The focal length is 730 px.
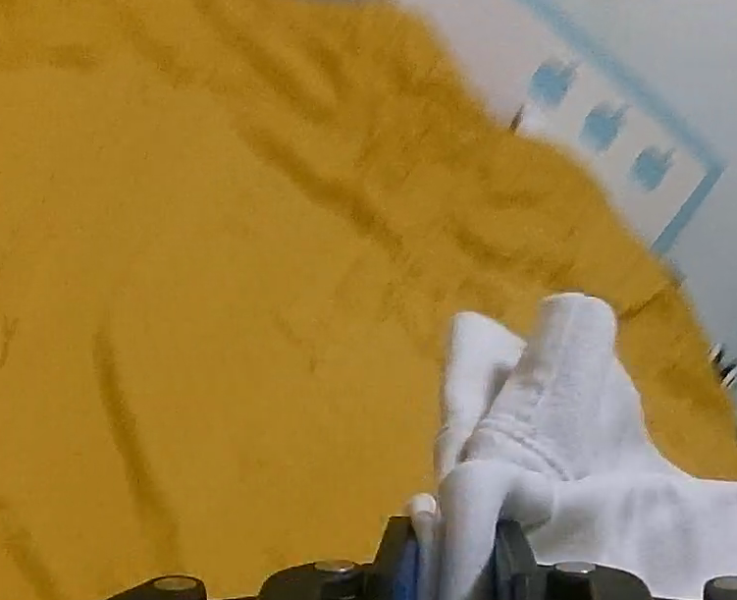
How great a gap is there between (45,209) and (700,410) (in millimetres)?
1131

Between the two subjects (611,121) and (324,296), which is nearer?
(324,296)

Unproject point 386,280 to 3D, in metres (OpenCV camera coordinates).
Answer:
(0.018, -0.020, 0.758)

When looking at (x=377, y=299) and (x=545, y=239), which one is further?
(x=545, y=239)

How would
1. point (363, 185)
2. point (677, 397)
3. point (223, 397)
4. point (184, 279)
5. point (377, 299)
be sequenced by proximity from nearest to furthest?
point (223, 397) < point (184, 279) < point (377, 299) < point (363, 185) < point (677, 397)

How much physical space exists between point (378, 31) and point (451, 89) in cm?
18.0

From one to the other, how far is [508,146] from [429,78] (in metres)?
0.204

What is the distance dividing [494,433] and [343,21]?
1.245 m

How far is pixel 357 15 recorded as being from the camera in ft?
4.294

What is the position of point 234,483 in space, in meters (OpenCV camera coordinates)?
(-0.070, 0.093, 0.363)

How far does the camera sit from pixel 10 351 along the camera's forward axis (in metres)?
0.330

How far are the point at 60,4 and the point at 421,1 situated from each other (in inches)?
44.22

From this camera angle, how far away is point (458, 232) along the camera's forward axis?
44.12 inches

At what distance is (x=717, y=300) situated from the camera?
1.988 meters

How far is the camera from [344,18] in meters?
1.285

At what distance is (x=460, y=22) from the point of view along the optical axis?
1.696 metres

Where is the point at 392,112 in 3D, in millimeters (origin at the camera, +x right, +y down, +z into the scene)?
(37, -334, 1273)

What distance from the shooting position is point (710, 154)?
180.8 cm

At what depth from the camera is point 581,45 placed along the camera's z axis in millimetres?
1713

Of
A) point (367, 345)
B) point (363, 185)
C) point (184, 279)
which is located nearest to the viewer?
point (184, 279)

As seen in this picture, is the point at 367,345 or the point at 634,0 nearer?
the point at 367,345

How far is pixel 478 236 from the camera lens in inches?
45.08

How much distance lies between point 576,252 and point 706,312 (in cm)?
94.7
